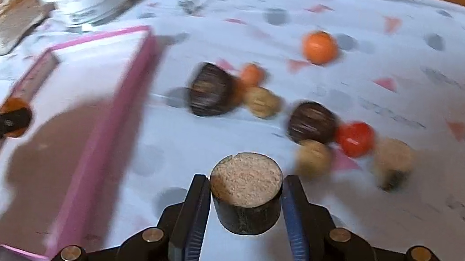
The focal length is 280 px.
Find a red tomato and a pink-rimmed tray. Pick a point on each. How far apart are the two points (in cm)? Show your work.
Red tomato: pixel (357, 138), depth: about 20.0 cm
Pink-rimmed tray: pixel (22, 192), depth: about 18.9 cm
Offset in the image plane: about 30.2 cm
Depth offset = 20.0 - 18.9 = 1.1 cm
Straight-line distance = sqrt(offset in the image plane^2 + depth offset^2) = sqrt(30.2^2 + 1.1^2) = 30.2 cm
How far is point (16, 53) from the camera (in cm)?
44.3
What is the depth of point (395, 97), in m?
0.26
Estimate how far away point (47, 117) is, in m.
0.27
